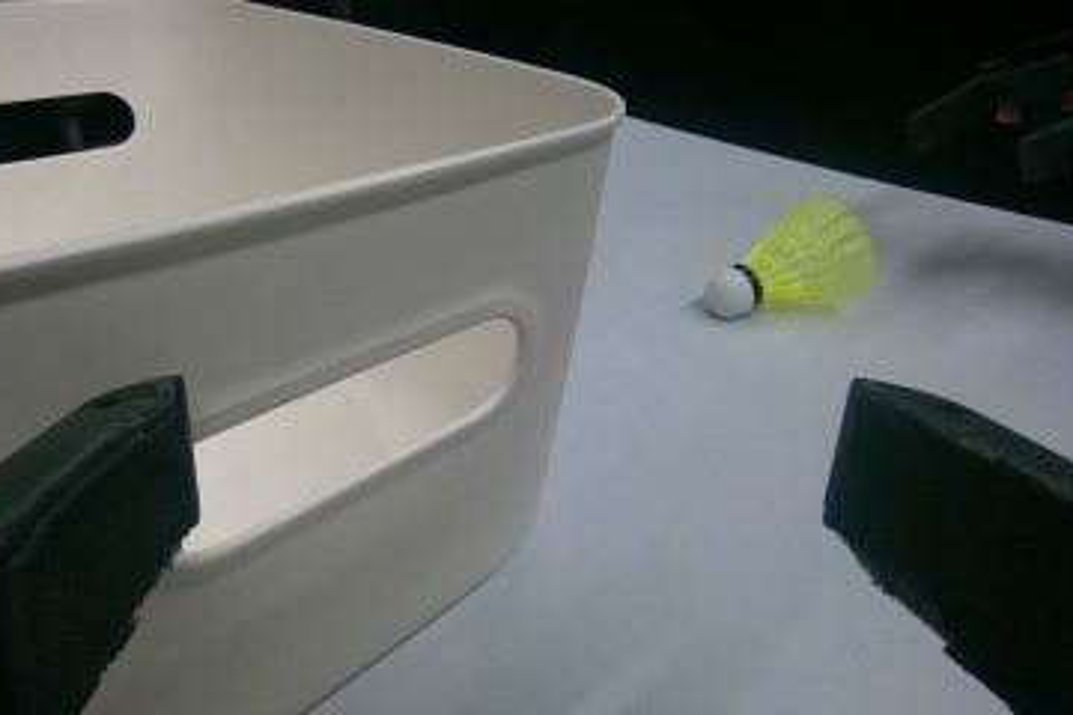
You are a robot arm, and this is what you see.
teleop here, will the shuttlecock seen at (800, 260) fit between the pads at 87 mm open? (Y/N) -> Y
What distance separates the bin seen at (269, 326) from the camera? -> roughly 11.0 cm
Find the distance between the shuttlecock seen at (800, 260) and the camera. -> roughly 35.8 cm
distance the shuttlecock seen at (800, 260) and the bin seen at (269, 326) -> roughly 33.8 cm
